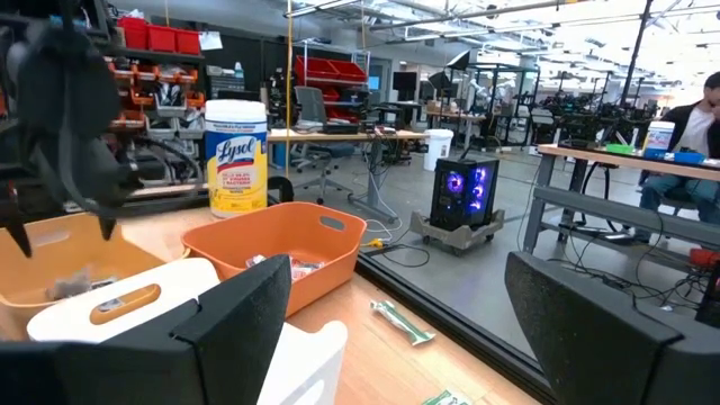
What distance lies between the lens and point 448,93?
4.644m

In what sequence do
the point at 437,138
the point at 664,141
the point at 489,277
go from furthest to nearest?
the point at 437,138 → the point at 489,277 → the point at 664,141

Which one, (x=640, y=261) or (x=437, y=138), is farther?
(x=437, y=138)

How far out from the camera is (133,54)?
1781 millimetres

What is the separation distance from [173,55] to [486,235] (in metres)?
2.240

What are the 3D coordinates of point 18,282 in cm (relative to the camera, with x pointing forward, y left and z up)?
(40.5, 38.4, -8.9)

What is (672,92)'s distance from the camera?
431.3 cm

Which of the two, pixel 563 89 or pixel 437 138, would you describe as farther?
pixel 563 89

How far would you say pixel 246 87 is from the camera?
3.911 m

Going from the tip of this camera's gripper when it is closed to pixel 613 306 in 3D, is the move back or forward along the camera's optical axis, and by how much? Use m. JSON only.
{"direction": "back", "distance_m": 0.040}

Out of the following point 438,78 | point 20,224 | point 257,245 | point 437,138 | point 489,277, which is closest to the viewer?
point 20,224

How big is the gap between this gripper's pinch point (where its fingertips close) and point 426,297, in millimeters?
353

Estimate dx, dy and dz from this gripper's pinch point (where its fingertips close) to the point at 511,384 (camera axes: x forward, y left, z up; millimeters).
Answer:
(219, -125, -145)

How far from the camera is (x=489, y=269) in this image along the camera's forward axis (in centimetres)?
234.4

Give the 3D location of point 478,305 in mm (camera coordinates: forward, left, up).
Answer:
(1945, -627, -543)

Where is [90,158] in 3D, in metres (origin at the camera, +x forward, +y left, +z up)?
(0.294, 0.221, 0.037)

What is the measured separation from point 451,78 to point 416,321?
15.211ft

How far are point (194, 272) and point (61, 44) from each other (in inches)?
7.96

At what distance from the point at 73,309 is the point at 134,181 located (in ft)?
0.502

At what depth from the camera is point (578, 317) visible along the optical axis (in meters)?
0.075

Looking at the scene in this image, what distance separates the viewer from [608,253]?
250.1 cm

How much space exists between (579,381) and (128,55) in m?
2.207

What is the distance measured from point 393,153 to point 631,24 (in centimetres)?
343.7

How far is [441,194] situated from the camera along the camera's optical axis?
2.551 metres

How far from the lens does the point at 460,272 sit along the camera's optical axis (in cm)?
227.9

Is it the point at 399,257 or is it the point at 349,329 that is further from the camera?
the point at 399,257

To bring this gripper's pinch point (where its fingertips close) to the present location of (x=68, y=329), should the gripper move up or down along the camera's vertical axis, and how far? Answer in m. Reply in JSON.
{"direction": "down", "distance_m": 0.074}
